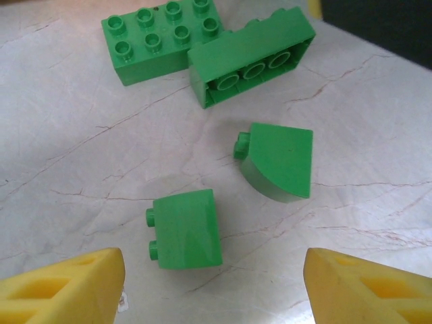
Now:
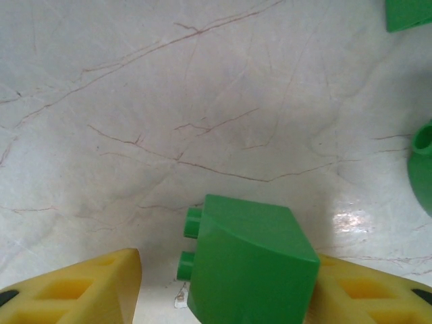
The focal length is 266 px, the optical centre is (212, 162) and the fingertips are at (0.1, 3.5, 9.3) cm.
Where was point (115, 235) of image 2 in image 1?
[61, 256]
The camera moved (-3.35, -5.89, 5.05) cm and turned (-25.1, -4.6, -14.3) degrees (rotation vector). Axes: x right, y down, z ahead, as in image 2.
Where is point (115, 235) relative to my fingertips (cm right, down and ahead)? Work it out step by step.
In image 1: (61, 256)
Lens distortion: small
With the camera's turn undone = (61, 256) rotated by (25.1, 4.6, 14.3) degrees = (88, 101)
Disparity in y = 101 - 235 = -134 px
Pixels from centre = 101 - 162 = -61 px
Depth = (focal length · move down - pixels from centre · move ahead) / disparity = (266 · (-5.89) - (-61) · 5.05) / (-134) = (-1566.74 - (-308.05)) / (-134) = -1258.69 / (-134) = 9.4 cm
Right of the camera = (x - centre x) · depth / focal length = (115 - 212) · 9.4 / 266 = -3.4 cm
Down from the camera = (y - centre y) · depth / focal length = (235 - 162) · 9.4 / 266 = 2.6 cm
Offset = (right, down, depth) - fingertips = (-3.4, 2.6, 9.4) - (0.1, 3.5, 9.3) = (-3.5, -0.9, 0.1) cm
Would closing now pinch that exact spot? maybe
